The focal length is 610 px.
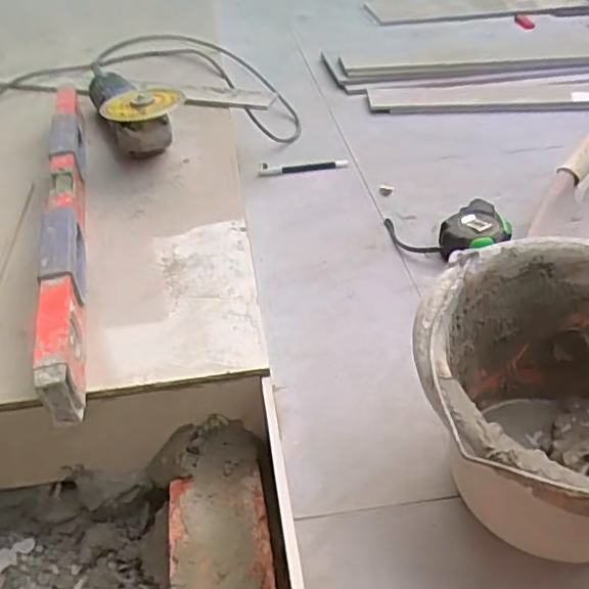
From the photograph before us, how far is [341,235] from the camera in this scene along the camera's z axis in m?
0.807

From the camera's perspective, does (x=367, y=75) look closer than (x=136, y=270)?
No

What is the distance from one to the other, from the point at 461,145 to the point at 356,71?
279 millimetres

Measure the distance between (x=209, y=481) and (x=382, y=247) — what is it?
407 millimetres

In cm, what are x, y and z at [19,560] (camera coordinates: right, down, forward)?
(-24.4, 23.7, 54.0)

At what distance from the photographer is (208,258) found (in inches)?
24.15

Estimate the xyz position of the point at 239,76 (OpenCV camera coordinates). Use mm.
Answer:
(-93, -371, 1032)

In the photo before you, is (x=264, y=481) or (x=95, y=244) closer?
(x=264, y=481)

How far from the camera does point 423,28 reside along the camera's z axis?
1584 millimetres

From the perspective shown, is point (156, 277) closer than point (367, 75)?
Yes

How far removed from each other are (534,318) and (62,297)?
0.401 metres

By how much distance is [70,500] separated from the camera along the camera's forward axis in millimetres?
552

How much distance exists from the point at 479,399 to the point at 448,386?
191 mm

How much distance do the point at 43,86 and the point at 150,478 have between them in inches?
27.40

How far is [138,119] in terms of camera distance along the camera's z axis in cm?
68.7

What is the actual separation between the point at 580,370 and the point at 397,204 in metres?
0.399

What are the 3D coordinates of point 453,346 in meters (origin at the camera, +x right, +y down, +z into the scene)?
(0.126, 0.041, 0.480)

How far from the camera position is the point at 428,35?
162.5cm

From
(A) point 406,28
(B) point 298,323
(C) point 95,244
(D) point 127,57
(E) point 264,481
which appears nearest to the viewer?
(E) point 264,481

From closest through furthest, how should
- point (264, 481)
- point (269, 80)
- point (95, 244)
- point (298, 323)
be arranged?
point (264, 481) → point (95, 244) → point (298, 323) → point (269, 80)

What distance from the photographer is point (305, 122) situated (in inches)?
41.20

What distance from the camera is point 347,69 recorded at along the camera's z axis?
1.164 meters

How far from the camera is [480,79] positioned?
1.200 meters
